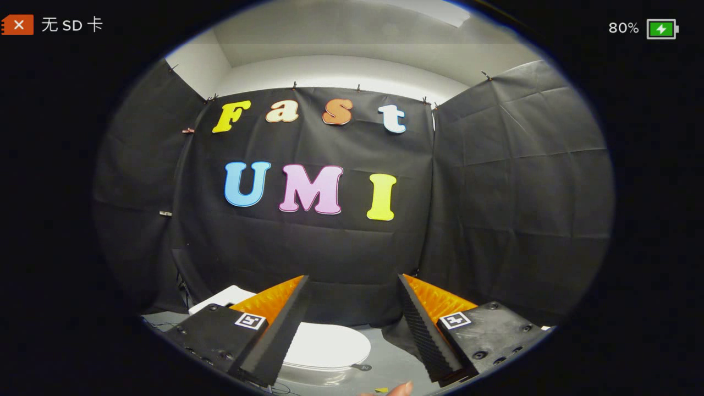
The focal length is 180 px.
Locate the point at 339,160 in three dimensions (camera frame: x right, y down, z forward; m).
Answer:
(-0.111, -0.284, 1.065)

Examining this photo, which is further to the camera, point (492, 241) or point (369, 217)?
point (369, 217)

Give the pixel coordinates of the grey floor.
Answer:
(385,363)

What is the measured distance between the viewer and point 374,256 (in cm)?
104.7

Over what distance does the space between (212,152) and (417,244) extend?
1639 millimetres

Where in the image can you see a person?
(399, 390)

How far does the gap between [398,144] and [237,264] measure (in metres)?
1.450

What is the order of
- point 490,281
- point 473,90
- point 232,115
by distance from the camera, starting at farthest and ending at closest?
point 232,115 > point 473,90 > point 490,281

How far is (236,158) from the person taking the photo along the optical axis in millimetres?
948

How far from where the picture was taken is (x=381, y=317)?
1049 mm

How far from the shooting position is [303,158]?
40.72 inches

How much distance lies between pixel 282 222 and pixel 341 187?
1.419 ft

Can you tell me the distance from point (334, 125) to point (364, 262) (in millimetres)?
1032

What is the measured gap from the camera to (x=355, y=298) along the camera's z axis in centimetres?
101.9

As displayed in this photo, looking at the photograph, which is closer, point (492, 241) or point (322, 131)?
point (492, 241)

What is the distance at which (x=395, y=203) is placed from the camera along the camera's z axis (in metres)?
1.093

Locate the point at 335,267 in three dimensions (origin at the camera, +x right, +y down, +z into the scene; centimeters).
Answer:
(-13.0, 46.2, 101.0)

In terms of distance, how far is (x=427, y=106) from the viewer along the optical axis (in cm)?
122.0

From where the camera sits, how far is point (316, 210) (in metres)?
1.018
